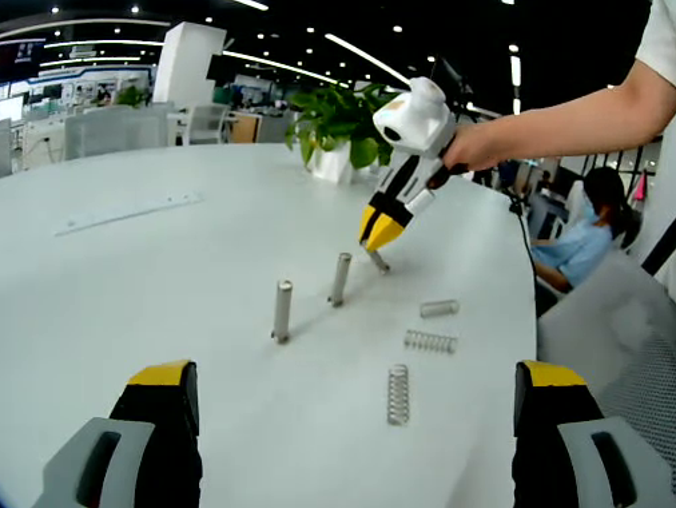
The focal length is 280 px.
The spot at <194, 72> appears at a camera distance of 4.27 metres.
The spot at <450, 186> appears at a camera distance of 1.23 metres.
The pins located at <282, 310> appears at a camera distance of 0.21 metres.
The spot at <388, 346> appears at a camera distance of 0.25 metres.
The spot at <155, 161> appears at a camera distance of 0.68 metres.
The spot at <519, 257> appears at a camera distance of 0.56 metres.
